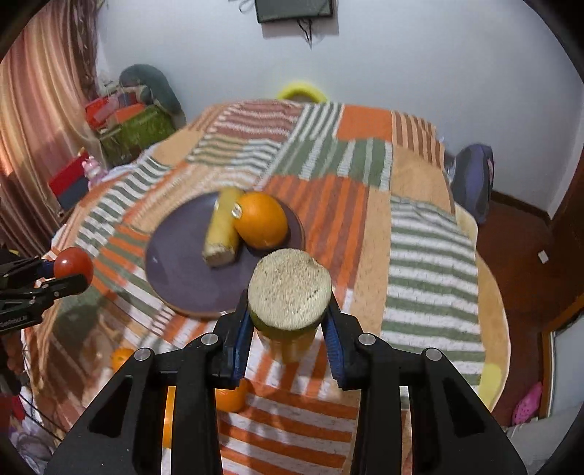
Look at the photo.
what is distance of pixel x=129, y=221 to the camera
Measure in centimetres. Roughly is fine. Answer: 31
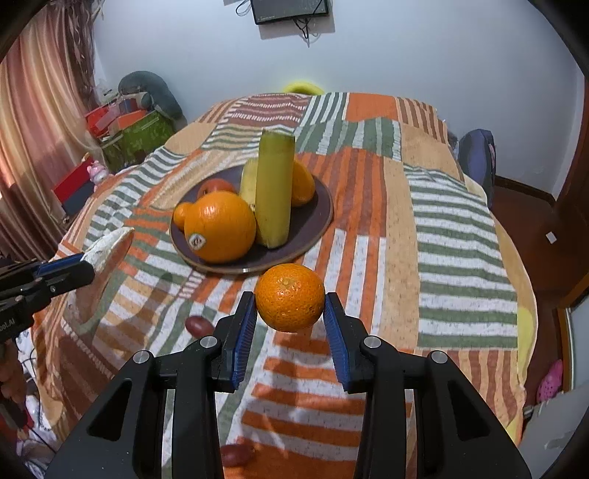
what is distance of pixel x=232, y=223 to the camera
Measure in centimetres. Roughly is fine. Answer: 18
